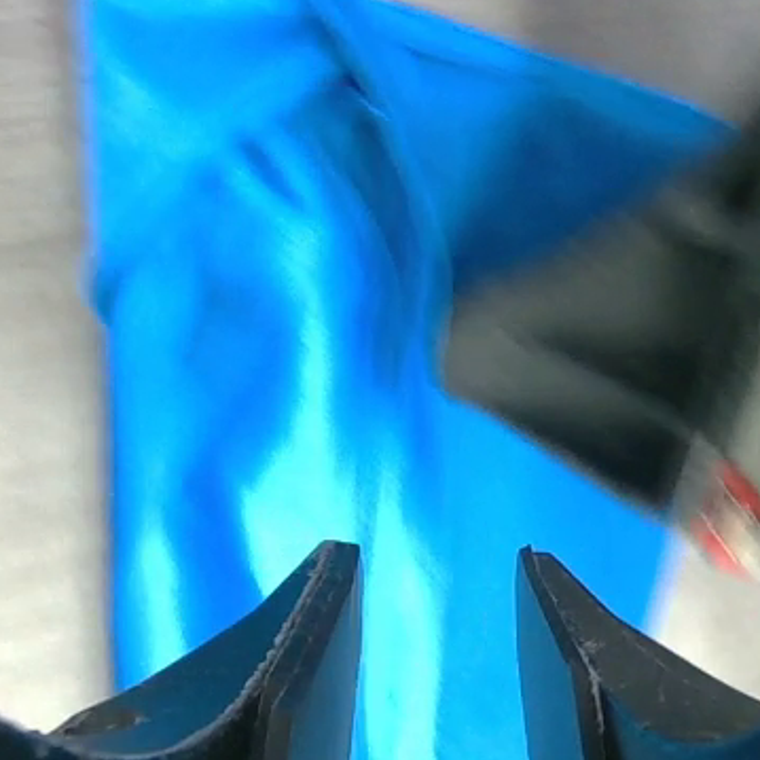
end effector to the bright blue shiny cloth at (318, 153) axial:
9.4 cm.
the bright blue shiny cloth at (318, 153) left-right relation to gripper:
Left.
